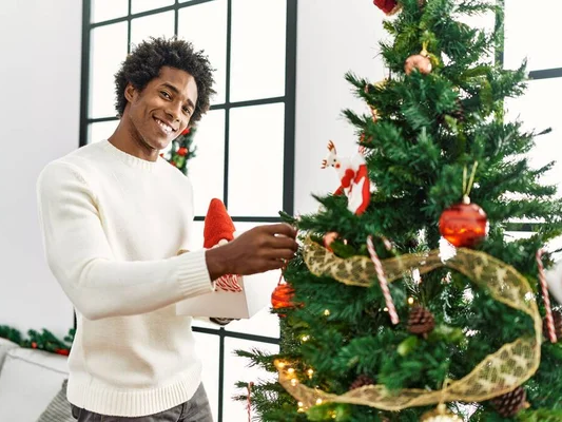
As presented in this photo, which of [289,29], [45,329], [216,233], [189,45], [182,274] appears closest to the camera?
[182,274]

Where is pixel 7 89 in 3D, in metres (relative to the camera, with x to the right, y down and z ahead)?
(-1.29, -0.58, 2.84)

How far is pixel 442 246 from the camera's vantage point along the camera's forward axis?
1.08 metres

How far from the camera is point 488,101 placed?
2.83 feet

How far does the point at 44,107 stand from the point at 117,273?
1887mm

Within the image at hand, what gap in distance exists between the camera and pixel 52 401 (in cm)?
209

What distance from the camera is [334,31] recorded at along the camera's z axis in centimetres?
173

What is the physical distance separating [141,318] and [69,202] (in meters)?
0.31

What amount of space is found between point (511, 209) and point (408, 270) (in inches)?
6.5

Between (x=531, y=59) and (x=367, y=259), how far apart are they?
101 cm

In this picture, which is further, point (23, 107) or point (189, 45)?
point (23, 107)

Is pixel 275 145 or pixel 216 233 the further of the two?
pixel 275 145

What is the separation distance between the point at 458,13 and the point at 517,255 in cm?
43

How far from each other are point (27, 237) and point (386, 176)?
227 centimetres

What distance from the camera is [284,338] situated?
114 cm

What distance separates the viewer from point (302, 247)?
1.00 m

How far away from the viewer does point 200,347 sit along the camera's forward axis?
2225mm

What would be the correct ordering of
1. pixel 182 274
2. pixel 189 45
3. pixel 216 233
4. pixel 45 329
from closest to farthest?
pixel 182 274 → pixel 216 233 → pixel 189 45 → pixel 45 329

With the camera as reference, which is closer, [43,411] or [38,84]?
[43,411]

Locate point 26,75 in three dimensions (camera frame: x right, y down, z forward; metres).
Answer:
(-1.16, -0.62, 2.74)

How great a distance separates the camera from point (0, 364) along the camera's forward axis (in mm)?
2524

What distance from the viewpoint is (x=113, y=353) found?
1.25 meters

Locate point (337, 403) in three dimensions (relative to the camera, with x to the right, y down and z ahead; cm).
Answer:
(8, 26, 80)
